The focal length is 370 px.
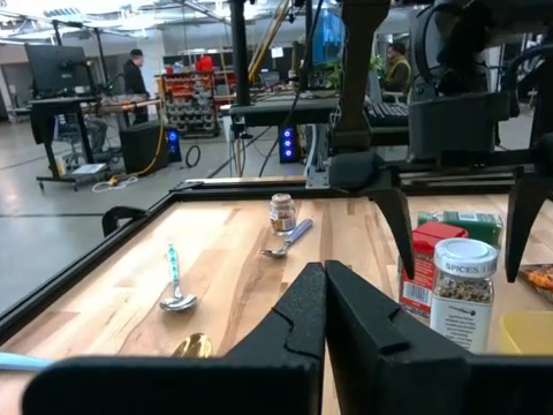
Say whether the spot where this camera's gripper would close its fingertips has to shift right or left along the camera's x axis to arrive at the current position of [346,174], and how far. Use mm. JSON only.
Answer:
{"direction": "right", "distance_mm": 42}

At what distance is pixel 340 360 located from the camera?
8.3cm

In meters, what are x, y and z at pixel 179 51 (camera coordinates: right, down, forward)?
(-1.270, -2.040, 4.916)

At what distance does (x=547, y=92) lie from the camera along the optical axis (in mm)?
640

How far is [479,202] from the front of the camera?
2.198 ft

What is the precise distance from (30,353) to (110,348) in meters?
0.079

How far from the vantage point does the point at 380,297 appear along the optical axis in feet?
0.260

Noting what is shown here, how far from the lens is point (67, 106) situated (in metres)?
4.001

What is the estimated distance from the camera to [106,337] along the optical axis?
15.28 inches

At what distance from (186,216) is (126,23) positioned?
4990mm

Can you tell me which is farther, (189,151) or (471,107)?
(189,151)

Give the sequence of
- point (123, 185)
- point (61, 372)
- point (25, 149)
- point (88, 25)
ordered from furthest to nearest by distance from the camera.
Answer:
point (25, 149) > point (88, 25) > point (123, 185) > point (61, 372)

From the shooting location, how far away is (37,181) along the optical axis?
455.9 centimetres

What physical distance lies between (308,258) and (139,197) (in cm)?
351.4

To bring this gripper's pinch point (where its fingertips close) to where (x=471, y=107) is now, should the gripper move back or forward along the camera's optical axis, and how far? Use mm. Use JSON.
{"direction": "forward", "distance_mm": 112}

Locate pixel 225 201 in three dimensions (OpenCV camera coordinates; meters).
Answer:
(-0.107, -0.013, 0.789)

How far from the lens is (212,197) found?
801 millimetres

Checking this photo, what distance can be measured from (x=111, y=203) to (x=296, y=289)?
12.806ft

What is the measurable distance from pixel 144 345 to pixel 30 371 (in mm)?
101

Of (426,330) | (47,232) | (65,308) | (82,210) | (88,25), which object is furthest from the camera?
(88,25)

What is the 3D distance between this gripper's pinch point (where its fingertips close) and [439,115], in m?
0.173

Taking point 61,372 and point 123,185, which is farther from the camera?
point 123,185

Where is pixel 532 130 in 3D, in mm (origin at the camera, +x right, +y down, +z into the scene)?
(474, -142, 671)

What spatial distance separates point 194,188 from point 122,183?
149.25 inches

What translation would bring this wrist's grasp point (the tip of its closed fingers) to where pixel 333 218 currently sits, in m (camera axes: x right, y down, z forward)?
(0.086, -0.001, 0.542)

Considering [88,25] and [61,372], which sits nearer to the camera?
[61,372]

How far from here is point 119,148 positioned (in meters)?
4.934
